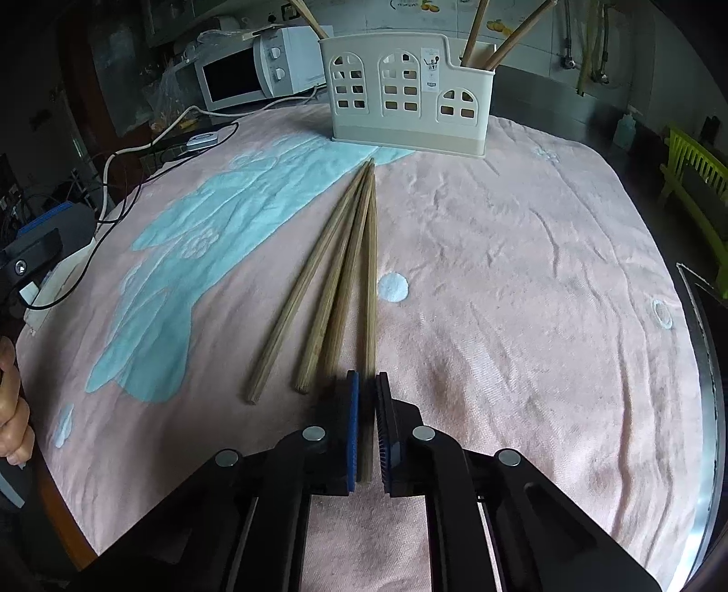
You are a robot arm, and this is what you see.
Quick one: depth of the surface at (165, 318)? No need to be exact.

Its depth is about 0.17 meters.

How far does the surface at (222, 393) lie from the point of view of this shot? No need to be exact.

Close to 0.13 meters.

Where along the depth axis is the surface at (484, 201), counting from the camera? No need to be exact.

Around 0.21 meters.

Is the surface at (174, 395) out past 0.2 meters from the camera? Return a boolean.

false

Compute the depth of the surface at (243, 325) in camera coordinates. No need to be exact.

Somewhere near 0.16 meters.

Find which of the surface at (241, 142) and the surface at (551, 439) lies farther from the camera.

The surface at (241, 142), by depth.

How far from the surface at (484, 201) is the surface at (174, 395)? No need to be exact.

It's about 0.27 meters.

